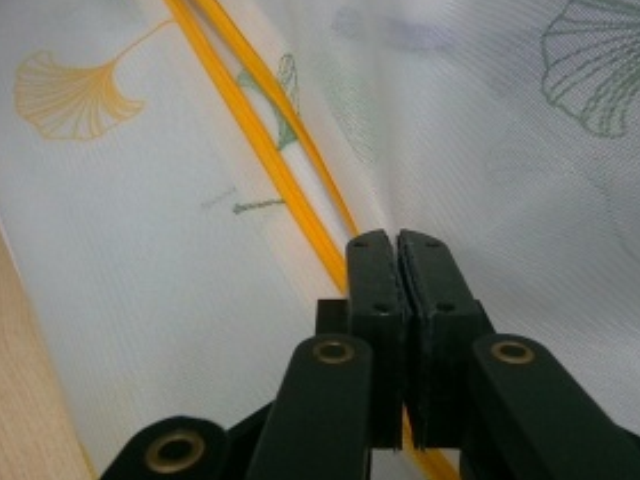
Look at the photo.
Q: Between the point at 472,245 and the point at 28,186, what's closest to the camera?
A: point at 472,245
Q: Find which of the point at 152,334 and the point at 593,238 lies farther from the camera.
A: point at 152,334
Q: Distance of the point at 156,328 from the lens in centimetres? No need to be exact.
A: 14
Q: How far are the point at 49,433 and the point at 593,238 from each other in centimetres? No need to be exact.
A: 16
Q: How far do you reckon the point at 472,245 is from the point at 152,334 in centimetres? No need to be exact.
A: 9
